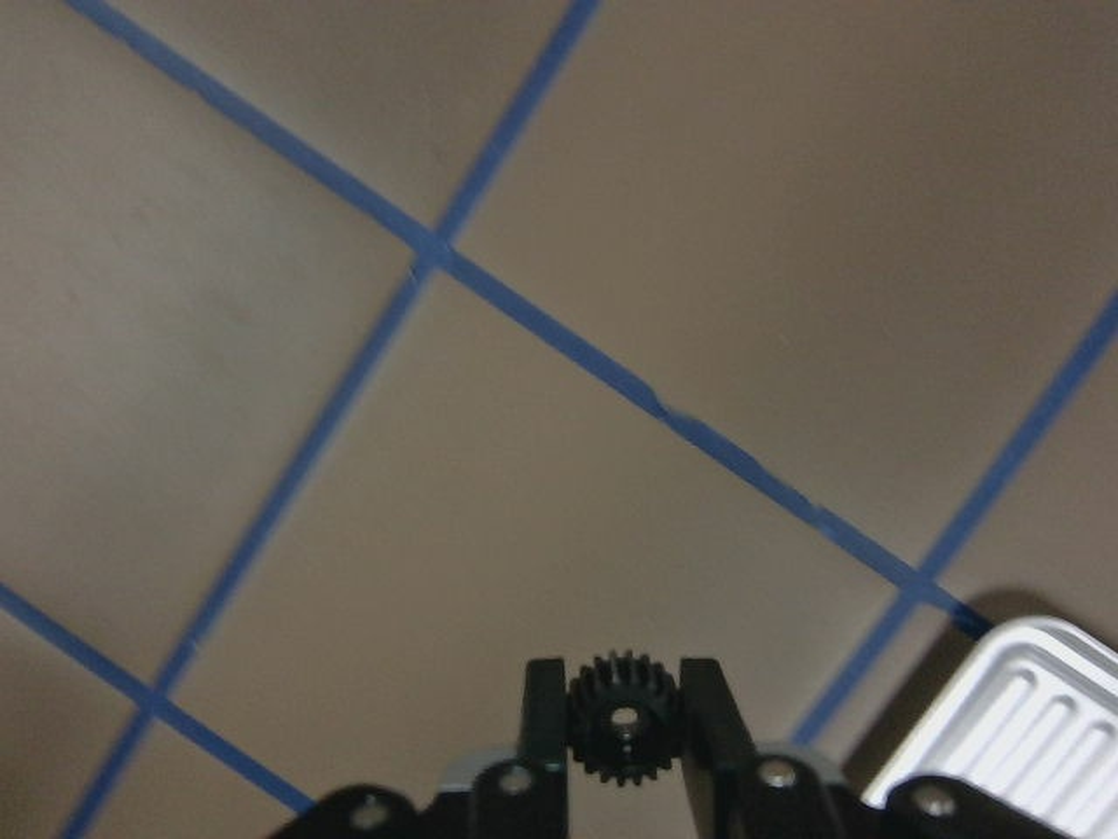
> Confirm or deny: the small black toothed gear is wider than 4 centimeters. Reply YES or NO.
NO
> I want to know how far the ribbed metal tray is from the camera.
33.6 centimeters
